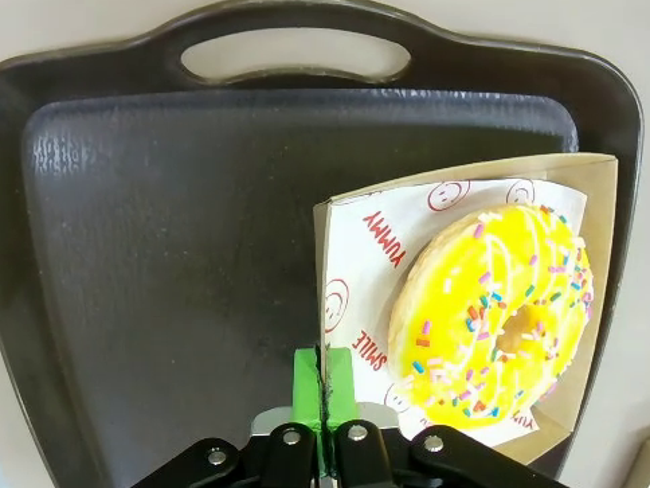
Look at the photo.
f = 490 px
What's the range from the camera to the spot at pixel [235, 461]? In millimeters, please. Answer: 92
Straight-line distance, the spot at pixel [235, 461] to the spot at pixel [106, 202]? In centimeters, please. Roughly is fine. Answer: 14
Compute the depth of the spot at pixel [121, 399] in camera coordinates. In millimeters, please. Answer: 231
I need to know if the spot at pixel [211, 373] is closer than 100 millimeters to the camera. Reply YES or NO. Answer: NO
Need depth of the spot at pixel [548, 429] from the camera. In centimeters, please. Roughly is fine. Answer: 21
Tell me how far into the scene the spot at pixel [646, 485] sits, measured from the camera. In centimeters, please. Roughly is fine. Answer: 25
